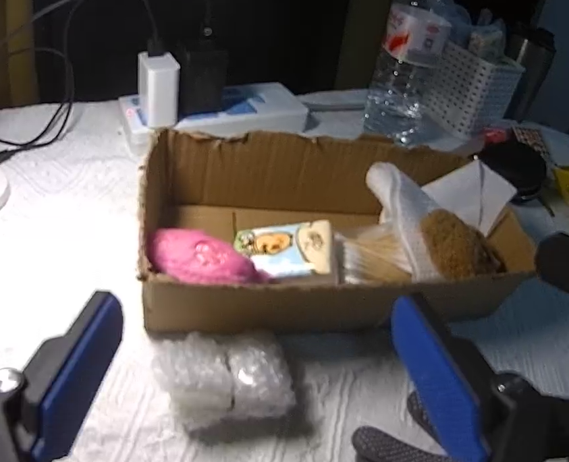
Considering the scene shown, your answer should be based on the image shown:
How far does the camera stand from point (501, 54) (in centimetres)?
46.6

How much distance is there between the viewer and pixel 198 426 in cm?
20.1

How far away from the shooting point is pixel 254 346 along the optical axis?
0.210 metres

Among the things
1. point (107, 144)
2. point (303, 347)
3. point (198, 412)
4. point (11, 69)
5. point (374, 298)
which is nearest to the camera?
point (198, 412)

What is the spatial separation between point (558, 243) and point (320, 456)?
0.526 ft

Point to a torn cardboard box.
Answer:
(324, 301)

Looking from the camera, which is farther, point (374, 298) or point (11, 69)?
point (11, 69)

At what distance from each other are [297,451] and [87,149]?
304mm

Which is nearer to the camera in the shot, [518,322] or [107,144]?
[518,322]

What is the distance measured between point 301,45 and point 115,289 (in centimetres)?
91.4

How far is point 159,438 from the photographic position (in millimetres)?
190

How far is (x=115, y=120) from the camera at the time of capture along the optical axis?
1.263 feet

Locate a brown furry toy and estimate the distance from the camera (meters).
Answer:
(453,244), 0.240 meters

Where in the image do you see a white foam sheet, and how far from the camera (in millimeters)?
(399,193), 275 millimeters

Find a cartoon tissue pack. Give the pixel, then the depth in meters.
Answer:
(287,251), 0.252 meters

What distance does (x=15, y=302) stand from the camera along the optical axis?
218 millimetres

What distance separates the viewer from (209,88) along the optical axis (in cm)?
35.8

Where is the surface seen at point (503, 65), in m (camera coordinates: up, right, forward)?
(0.208, 0.291, 0.455)

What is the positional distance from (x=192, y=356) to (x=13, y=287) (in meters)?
0.137

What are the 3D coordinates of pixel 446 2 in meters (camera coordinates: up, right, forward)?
(0.225, 0.169, 0.348)

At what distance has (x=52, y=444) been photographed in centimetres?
6.5

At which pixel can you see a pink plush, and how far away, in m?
[200,254], 0.211 m
